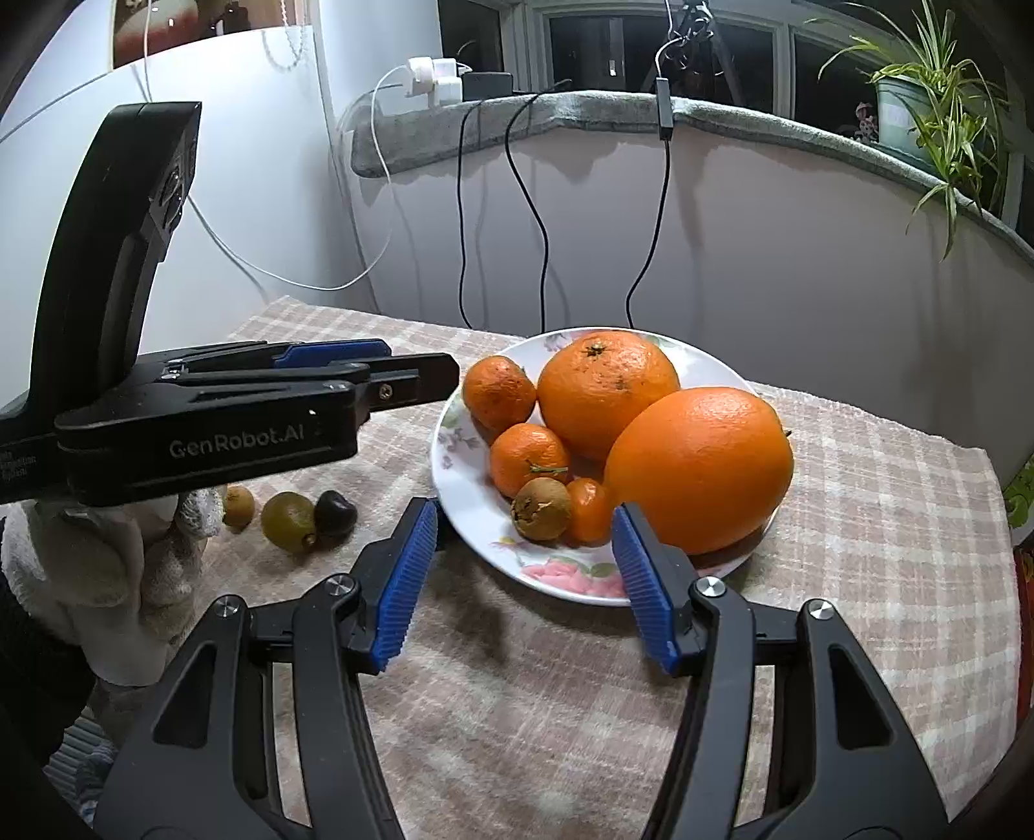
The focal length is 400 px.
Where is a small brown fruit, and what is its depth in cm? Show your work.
Position in the image: (540, 512)
Edge pixels: (541, 477), (541, 540)
Span in the image = 540 − 477 = 63 px
Real span ≈ 2.6 cm
Distance from the camera = focal length × real span / span in the image = 400 × 2.6 / 63 = 16.5 cm
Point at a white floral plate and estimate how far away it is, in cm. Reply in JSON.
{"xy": [583, 572], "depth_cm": 14.5}
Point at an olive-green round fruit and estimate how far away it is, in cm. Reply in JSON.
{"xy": [289, 523], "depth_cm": 17.1}
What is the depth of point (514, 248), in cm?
46.5
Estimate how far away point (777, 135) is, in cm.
24.4
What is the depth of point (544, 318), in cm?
51.7
